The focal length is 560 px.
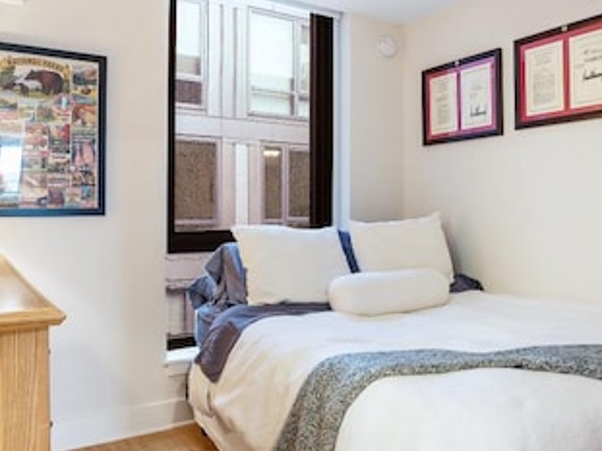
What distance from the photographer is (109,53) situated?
9.23 ft

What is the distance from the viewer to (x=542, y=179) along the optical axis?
2.79m

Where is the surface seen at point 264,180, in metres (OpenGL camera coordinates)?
(-0.25, 0.32, -4.01)

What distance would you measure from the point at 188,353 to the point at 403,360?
1749 millimetres

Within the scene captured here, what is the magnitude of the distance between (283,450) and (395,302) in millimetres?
900

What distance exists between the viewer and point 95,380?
2.77 meters

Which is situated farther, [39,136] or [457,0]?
[457,0]

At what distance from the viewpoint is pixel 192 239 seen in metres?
3.42

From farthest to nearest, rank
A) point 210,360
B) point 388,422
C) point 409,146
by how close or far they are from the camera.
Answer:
1. point 409,146
2. point 210,360
3. point 388,422

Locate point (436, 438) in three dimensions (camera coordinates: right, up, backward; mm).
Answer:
(321, -500, -1296)

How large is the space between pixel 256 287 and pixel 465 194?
4.58 ft

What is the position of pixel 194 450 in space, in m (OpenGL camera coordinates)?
(-0.49, -1.05, -2.65)

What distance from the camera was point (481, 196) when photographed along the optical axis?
3134 millimetres

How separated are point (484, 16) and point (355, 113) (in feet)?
3.09

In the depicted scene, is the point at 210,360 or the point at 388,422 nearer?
the point at 388,422

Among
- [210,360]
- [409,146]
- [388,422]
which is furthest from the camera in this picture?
[409,146]

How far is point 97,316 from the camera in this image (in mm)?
2780

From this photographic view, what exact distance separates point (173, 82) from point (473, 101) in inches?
66.5

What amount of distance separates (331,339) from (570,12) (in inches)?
79.1

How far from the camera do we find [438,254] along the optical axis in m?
2.98

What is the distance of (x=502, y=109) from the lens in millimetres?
3001

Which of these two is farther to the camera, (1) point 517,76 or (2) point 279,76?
(2) point 279,76

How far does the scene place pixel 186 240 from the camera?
134 inches
